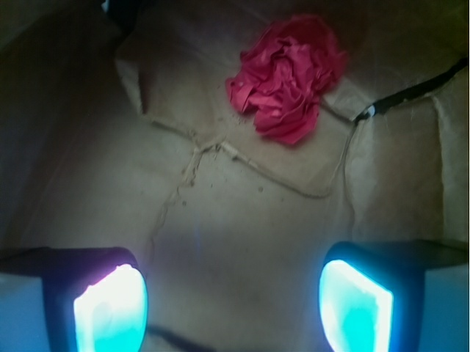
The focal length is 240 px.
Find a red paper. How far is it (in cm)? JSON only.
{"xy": [288, 77], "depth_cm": 12.2}
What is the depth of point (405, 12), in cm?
9.5
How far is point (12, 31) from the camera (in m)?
0.099
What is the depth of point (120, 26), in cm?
14.4
